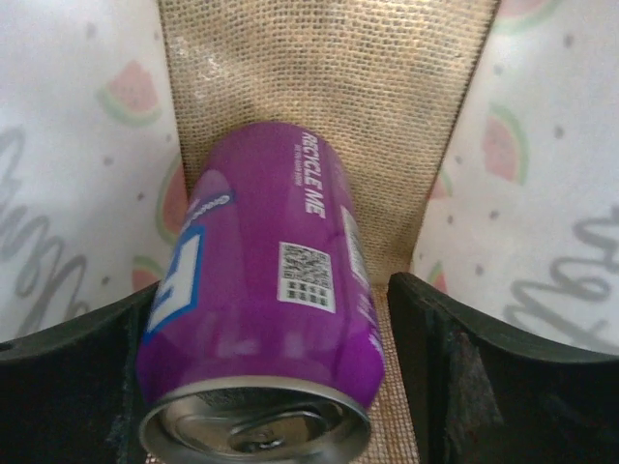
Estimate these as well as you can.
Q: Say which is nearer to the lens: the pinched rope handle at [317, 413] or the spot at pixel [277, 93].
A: No pinched rope handle in this image
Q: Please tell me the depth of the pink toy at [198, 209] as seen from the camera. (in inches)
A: No pink toy in this image
Q: Point to the shiny purple drink can.
A: [261, 290]
